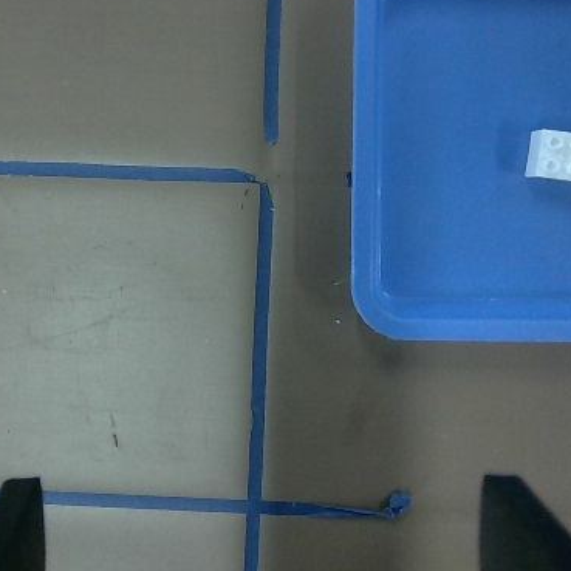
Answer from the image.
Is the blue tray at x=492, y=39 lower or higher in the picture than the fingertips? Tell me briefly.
In the picture, the blue tray at x=492, y=39 appears higher than the fingertips.
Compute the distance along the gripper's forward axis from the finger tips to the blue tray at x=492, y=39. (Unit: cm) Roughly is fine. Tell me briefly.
Approx. 36 centimeters.
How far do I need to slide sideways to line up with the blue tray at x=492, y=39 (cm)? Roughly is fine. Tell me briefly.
Roughly 18 centimeters to the right.
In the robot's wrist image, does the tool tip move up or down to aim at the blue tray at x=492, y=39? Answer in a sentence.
Shift up, then it points at the blue tray at x=492, y=39.
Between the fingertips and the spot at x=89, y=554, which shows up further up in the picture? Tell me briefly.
In the picture, the fingertips appear further up.
